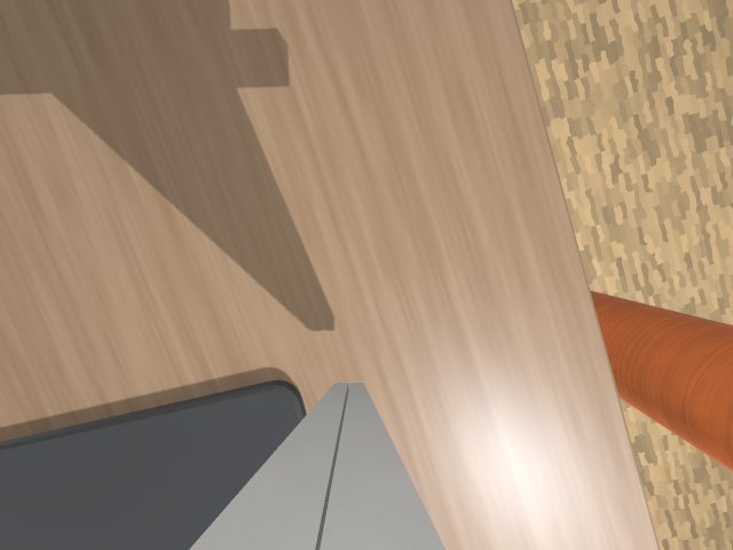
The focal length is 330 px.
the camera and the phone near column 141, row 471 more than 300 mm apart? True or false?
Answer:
false
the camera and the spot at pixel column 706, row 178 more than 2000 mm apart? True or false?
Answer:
false
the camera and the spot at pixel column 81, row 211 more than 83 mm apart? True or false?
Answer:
true
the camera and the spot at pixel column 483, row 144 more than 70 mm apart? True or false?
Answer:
true
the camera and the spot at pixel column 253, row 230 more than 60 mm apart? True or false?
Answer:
true
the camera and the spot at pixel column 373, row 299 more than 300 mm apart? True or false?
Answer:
false
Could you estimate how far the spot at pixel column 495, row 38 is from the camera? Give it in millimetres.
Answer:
Its depth is about 126 mm.
